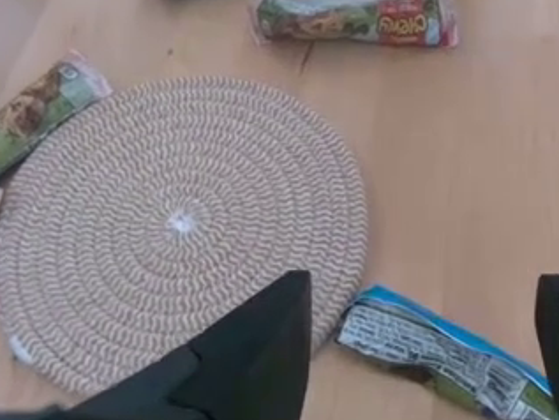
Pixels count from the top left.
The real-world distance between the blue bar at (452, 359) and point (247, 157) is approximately 158 mm.
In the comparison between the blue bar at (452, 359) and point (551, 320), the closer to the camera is point (551, 320).
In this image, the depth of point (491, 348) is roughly 244 mm.
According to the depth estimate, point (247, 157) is 331 mm from the camera.
